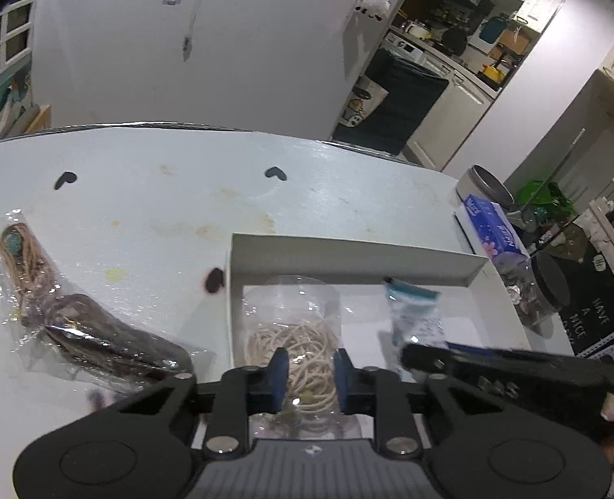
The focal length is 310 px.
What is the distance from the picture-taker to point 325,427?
199mm

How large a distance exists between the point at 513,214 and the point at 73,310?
1859 mm

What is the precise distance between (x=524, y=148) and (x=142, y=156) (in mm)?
1775

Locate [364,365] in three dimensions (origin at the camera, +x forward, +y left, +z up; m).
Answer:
(0.247, -0.050, -0.099)

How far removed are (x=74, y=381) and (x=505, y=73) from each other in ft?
7.720

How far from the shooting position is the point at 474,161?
1.668 m

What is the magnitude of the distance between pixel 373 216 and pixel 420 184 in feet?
0.557

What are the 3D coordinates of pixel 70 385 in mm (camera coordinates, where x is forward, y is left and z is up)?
(155, 173, -92)

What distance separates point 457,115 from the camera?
1.773m

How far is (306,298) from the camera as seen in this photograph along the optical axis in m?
0.271

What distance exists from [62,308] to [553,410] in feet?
0.957

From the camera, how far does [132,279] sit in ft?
0.743

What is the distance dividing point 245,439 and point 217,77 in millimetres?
1039

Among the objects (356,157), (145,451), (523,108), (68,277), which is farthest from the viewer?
(523,108)

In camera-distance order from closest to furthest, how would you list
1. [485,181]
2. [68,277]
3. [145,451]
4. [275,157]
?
[145,451], [68,277], [275,157], [485,181]

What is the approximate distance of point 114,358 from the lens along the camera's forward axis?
0.549 ft

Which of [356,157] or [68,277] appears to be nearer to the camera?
[68,277]

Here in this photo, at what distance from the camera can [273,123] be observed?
3.449 ft

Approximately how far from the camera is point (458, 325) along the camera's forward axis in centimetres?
31.8

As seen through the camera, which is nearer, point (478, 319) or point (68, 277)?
point (68, 277)

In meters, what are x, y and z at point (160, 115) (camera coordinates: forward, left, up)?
(0.892, 0.500, 0.476)

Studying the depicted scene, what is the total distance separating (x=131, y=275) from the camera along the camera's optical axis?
228 millimetres

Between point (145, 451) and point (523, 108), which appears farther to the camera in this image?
point (523, 108)
